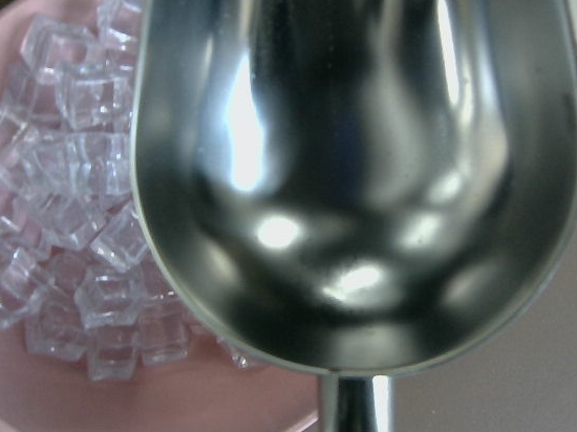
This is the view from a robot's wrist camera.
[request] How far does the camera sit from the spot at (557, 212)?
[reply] It's about 16.7cm away.
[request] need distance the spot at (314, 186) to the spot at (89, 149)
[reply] I'd say 11.4cm.
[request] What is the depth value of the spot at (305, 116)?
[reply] It's roughly 14.4cm from the lens.
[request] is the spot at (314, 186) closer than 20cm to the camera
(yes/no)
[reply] yes
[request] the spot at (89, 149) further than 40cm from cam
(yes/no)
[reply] no
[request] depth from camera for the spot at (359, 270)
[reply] 13.8cm, roughly.
